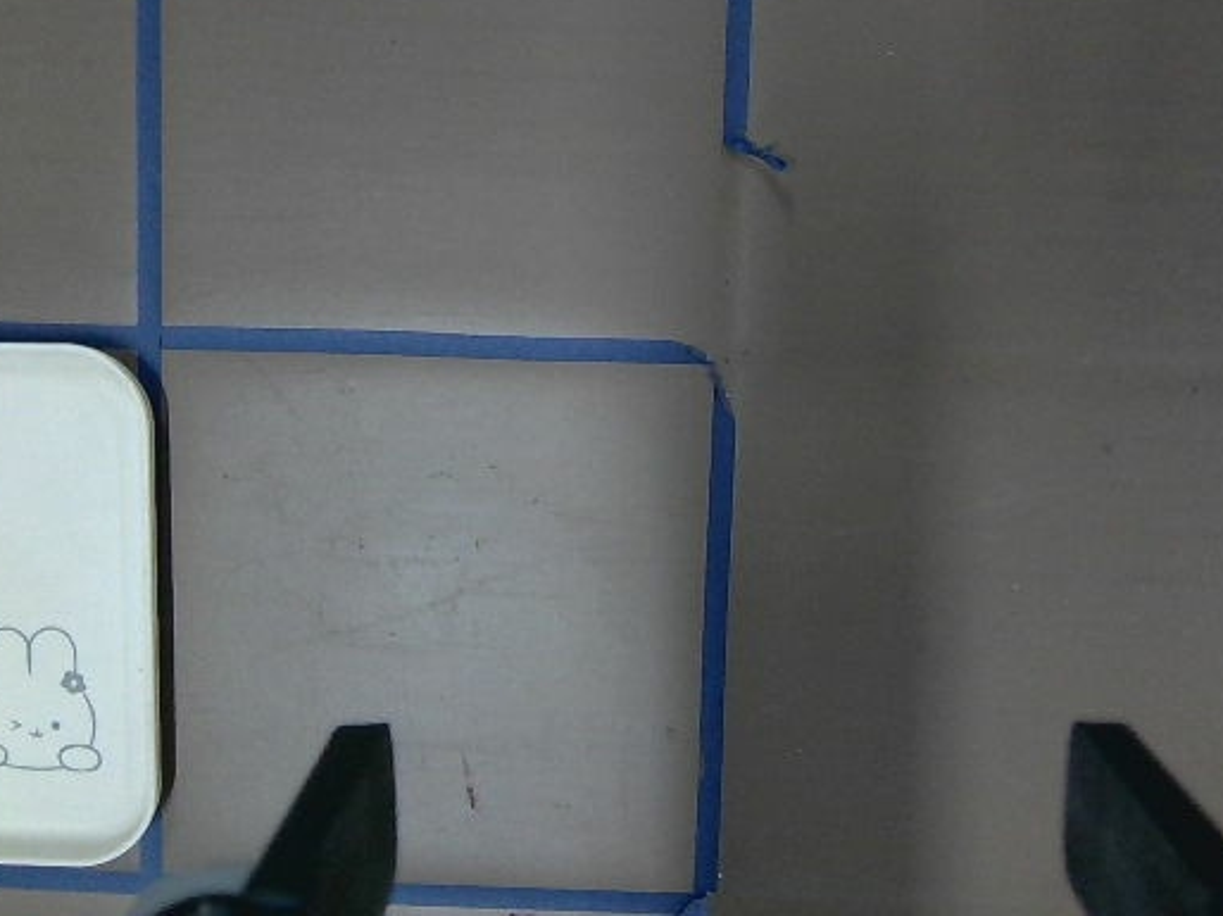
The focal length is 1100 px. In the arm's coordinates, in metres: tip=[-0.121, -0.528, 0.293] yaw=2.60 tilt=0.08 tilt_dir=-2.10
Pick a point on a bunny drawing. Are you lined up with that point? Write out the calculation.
Bunny drawing: at (34, 712)
Where the gripper would land: (692, 463)
Error right in the image ≈ -0.285 m
Error up in the image ≈ -0.103 m
Image right, in the arm's axes = (cos(yaw), sin(yaw)) = (cos(2.60), sin(2.60)) = (-0.857, 0.516)
Image up, in the arm's axes = (-sin(yaw), cos(yaw)) = (-0.516, -0.857)
Move = error right × image right + error up × image up = -0.285 × (-0.857, 0.516) + (-0.103) × (-0.516, -0.857) = (0.297, -0.059) m
Target = tip + move = (-0.121, -0.528) + (0.297, -0.059) = (0.176, -0.587) m
Distance to move = √(0.297² + (-0.059)²) = 0.303 m
Lined up (within 0.02 m)? 0.303 ≥ 0.02, so no
